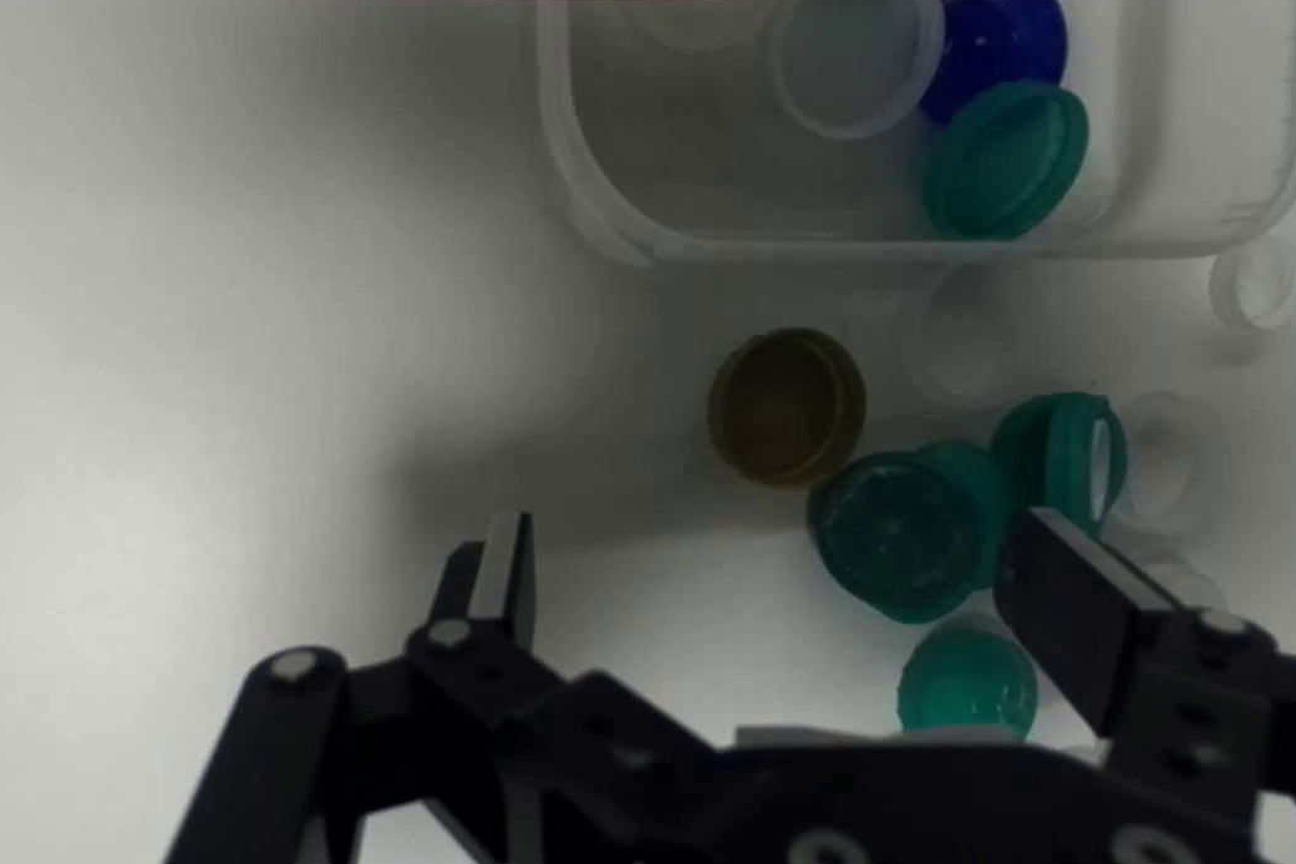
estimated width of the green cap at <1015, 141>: 0.036 meters.
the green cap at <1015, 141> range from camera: 0.212 meters.
